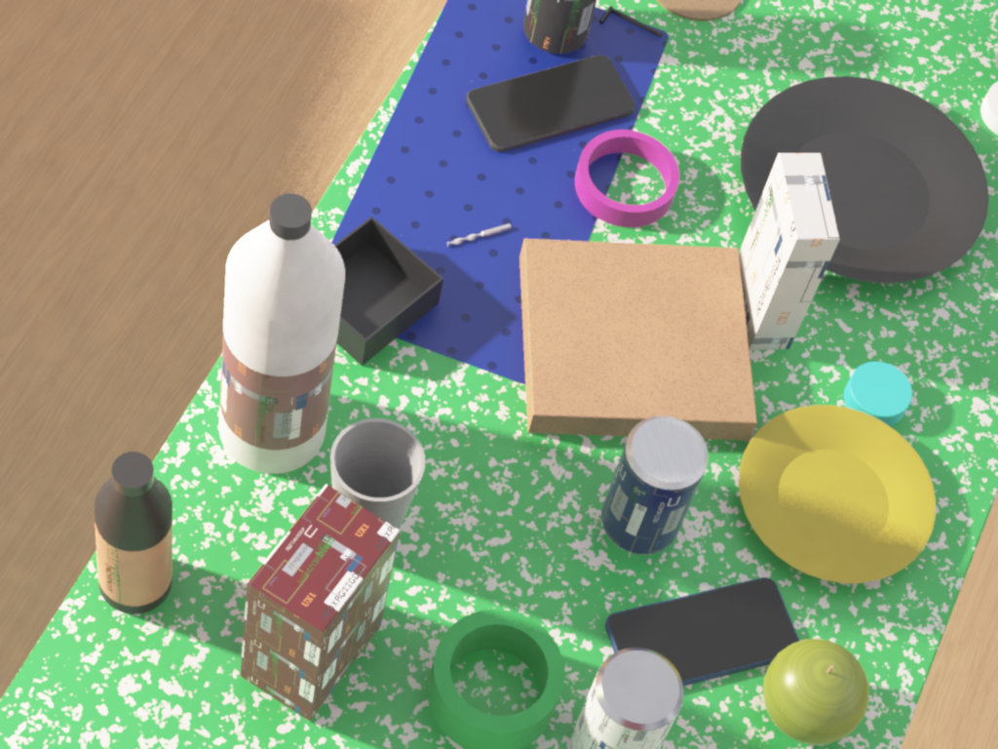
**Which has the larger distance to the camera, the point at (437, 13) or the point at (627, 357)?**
point at (437, 13)

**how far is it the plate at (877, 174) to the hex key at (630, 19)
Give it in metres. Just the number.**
0.28

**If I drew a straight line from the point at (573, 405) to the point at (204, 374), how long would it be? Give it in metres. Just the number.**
1.02

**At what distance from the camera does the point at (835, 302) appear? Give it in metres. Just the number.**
1.97

